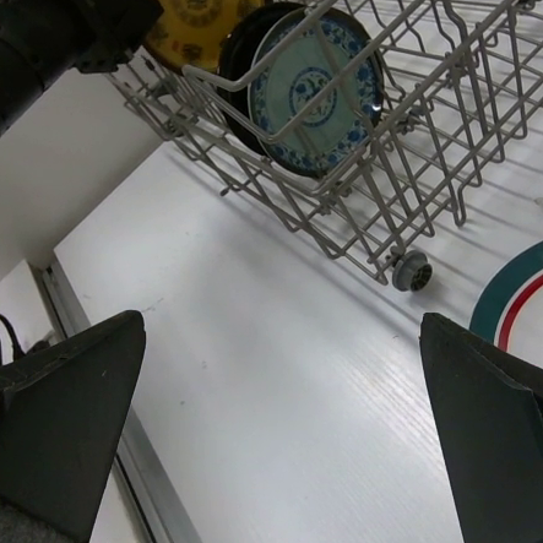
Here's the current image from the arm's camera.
how far forward along the gripper's pointing direction is the black plate at x=240, y=48 relative to the finger tips
Report lengths in cm. Answer: 33.5 cm.
Does the black plate at x=240, y=48 lie on the left-hand or right-hand side of the gripper? Answer: Left.
